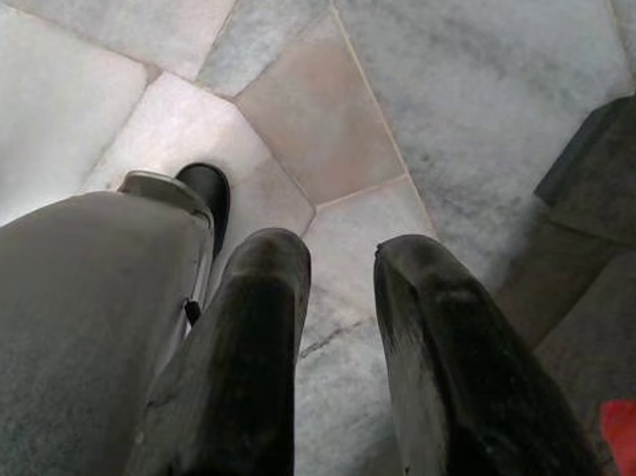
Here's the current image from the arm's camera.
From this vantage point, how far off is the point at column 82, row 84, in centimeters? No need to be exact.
It's 57 cm away.
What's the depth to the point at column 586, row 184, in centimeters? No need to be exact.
About 55 cm from the camera.
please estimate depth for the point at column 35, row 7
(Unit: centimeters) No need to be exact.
I'd say 55 cm.
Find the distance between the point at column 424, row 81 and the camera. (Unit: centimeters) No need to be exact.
Roughly 62 cm from the viewpoint.
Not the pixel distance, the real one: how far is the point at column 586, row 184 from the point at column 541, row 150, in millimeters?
Somewhere around 121 mm.
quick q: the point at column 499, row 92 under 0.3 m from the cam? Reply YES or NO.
NO
